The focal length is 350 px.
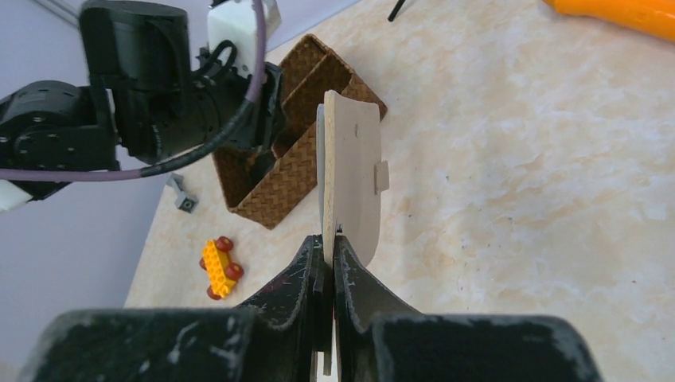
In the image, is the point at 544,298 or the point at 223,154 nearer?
the point at 544,298

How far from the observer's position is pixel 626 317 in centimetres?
25.5

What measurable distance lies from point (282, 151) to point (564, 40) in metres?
0.371

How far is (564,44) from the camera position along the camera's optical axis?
1.195 feet

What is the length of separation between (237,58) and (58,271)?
0.695m

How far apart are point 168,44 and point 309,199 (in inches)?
12.00

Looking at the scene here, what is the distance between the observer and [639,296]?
0.255m

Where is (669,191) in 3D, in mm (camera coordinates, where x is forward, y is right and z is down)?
(267, 260, -2)

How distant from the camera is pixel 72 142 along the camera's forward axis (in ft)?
0.790

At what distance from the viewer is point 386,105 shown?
0.492m

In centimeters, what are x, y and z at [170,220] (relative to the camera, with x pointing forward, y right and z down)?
(77.2, -37.6, 6.0)

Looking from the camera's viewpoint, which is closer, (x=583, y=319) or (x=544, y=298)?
(x=583, y=319)

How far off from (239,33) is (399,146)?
237 mm

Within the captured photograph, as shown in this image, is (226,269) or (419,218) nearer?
(419,218)

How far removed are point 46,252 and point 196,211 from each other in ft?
1.051

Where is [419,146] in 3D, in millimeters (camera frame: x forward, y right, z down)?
(431, 102, -58)

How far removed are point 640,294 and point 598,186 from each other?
9.2cm

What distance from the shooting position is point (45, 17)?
2.502 ft

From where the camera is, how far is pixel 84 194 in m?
0.779

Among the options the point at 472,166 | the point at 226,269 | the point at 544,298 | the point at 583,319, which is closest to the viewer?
the point at 583,319

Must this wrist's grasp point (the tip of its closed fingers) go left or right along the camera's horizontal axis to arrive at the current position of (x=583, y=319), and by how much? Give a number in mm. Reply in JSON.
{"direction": "right", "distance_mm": 199}

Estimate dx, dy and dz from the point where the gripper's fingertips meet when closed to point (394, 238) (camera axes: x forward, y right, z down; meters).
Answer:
(0.254, 0.070, 0.032)

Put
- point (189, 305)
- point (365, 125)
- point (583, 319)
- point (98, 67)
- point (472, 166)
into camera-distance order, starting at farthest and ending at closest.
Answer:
point (189, 305) → point (472, 166) → point (583, 319) → point (98, 67) → point (365, 125)

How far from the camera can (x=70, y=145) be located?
24.1 centimetres

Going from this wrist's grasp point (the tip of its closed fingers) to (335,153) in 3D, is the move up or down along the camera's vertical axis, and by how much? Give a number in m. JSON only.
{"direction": "up", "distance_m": 0.035}

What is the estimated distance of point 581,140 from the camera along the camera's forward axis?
1.045ft

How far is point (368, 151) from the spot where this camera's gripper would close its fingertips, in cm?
5.2
